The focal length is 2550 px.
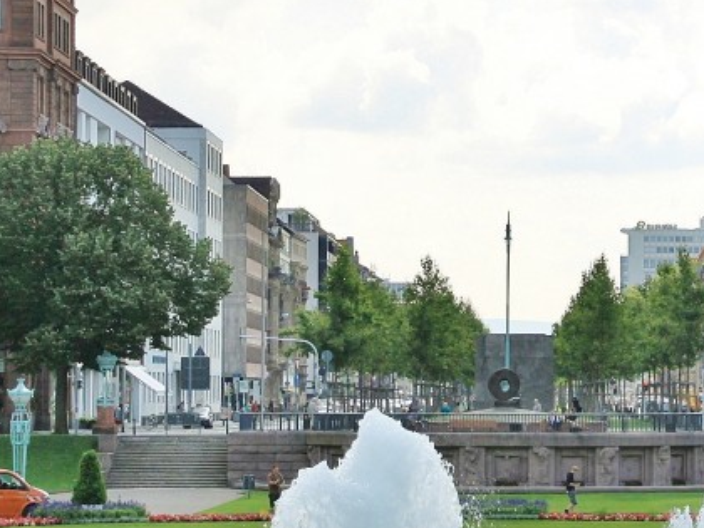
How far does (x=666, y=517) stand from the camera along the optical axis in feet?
210

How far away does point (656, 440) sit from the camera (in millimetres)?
79109

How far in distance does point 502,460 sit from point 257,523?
66.8 feet

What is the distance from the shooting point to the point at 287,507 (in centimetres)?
3029

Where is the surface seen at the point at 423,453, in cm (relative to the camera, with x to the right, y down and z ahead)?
(82, 216, 2932)

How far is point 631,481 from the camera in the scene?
7958 centimetres

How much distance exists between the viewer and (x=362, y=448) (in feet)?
95.2

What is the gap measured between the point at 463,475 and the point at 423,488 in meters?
50.0

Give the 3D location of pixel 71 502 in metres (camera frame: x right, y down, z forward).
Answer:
(-7.29, 6.18, 67.38)

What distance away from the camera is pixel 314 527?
29.1 meters

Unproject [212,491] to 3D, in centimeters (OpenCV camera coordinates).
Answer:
(-426, 697, 7894)

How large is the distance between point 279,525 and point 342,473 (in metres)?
1.41

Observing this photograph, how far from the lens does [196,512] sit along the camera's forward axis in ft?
216

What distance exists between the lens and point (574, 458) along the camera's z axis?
79413 mm

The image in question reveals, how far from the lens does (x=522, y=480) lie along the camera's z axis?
261 feet
